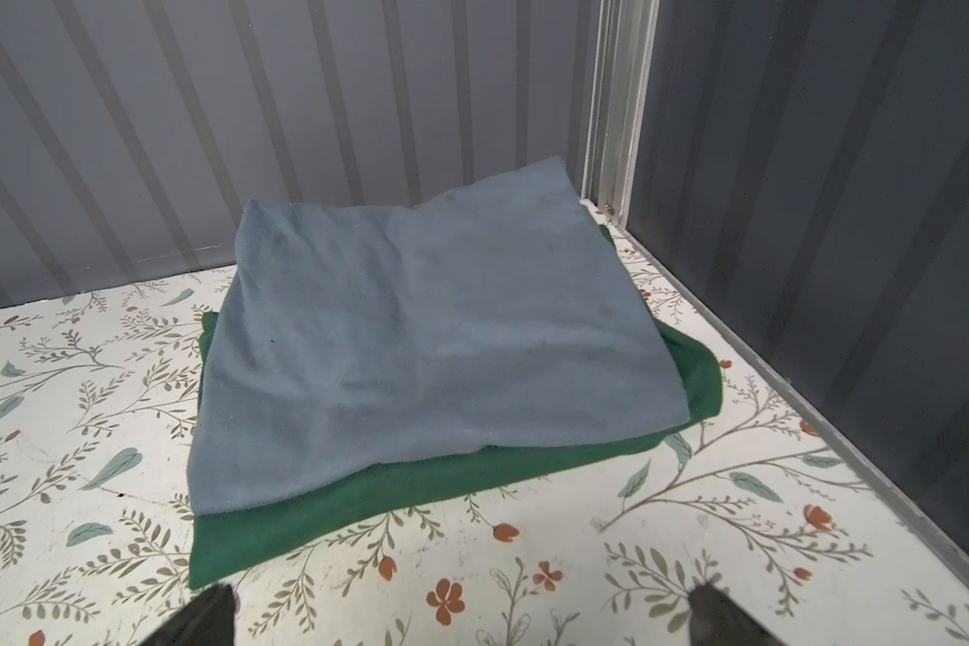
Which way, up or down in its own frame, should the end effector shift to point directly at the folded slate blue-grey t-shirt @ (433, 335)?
Go down.
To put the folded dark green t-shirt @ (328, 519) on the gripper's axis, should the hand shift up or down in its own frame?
It's down in the gripper's frame.
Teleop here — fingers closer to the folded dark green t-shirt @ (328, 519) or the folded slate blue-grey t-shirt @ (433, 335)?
My pick is the folded dark green t-shirt.
